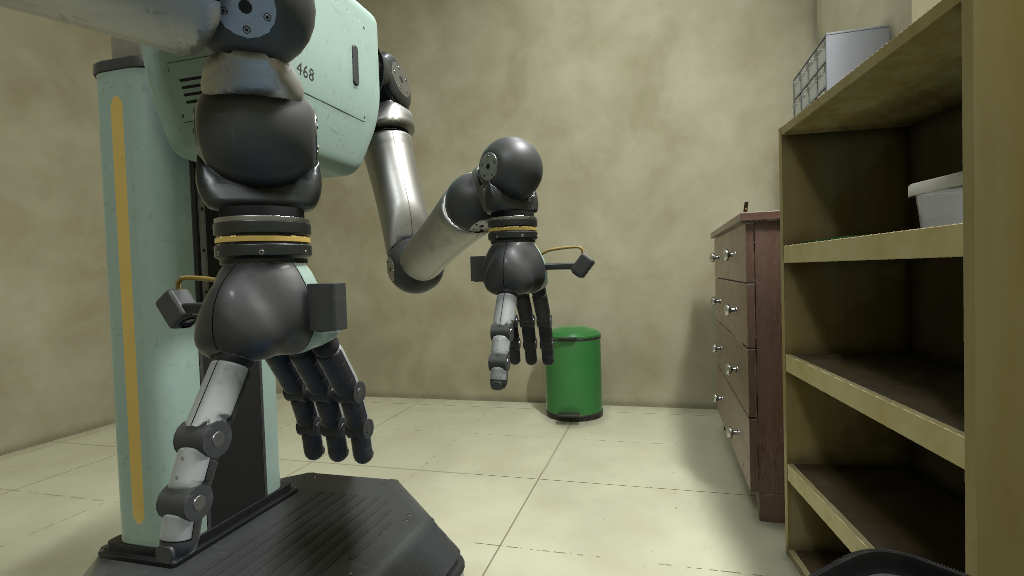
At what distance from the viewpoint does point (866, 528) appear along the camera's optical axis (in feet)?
2.773

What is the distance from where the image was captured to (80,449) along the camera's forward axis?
2.051 m

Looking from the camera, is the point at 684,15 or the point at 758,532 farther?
the point at 684,15

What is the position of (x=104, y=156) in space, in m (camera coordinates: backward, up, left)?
(-0.717, 0.179, 0.553)

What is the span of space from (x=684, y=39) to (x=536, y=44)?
0.665 meters

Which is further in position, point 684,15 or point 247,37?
point 684,15

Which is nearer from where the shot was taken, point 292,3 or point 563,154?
point 292,3

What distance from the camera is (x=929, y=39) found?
2.128 ft

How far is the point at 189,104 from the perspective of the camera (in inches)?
25.74

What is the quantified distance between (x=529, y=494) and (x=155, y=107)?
126.4 cm

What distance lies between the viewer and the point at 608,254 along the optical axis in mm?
2430

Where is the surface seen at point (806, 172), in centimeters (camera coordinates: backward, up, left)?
(-110.4, 24.1, -61.5)

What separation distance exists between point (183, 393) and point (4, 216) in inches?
80.06

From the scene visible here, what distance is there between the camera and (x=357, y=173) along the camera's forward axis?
9.069 ft

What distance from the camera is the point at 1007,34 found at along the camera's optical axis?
1.747ft

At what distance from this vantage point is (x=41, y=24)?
217.4 centimetres

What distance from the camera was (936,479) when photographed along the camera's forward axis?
101.2 cm

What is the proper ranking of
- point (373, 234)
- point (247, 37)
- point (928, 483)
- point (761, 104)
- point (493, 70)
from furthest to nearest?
point (373, 234)
point (493, 70)
point (761, 104)
point (928, 483)
point (247, 37)

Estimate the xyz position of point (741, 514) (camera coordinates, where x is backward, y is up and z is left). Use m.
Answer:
(-1.341, -0.575, -0.582)

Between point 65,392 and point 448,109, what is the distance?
2090 millimetres

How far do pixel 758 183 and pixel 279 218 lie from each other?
229.2 cm

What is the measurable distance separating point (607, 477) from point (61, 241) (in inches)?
94.68

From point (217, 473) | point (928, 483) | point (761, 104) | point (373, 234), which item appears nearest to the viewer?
point (217, 473)
